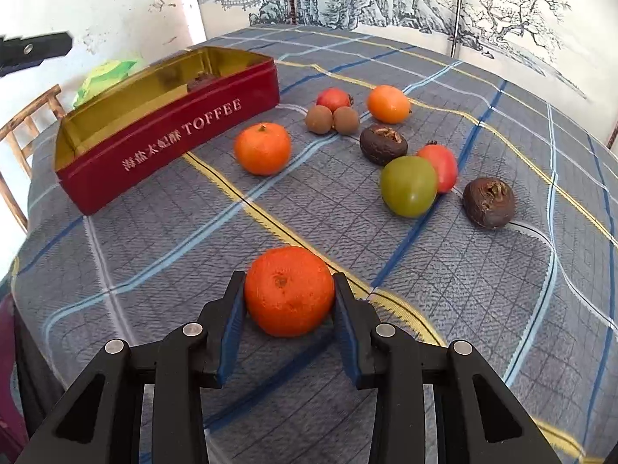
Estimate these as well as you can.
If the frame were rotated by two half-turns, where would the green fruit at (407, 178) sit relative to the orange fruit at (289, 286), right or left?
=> right
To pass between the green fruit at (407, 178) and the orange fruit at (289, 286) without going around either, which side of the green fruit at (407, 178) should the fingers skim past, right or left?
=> left
